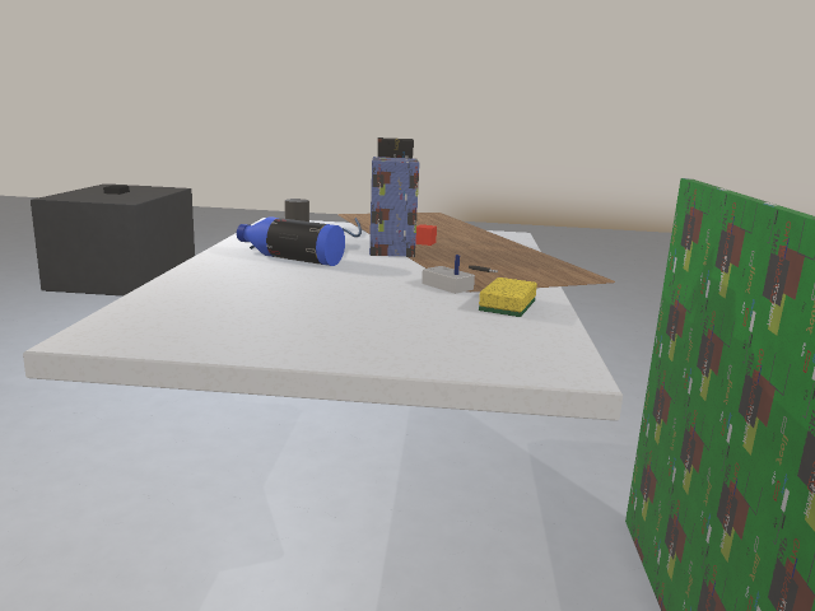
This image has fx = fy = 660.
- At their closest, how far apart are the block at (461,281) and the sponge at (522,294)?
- 36 mm
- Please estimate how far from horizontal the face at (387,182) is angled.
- 90°
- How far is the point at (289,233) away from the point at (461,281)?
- 293 mm
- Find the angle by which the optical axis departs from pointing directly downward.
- 73°
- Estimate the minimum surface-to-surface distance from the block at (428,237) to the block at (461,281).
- 248 mm
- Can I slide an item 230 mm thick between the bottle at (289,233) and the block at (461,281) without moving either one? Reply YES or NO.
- NO
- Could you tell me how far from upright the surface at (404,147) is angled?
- 31°
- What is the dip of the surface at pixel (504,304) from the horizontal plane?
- 89°
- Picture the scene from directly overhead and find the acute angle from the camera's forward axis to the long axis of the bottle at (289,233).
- 66°
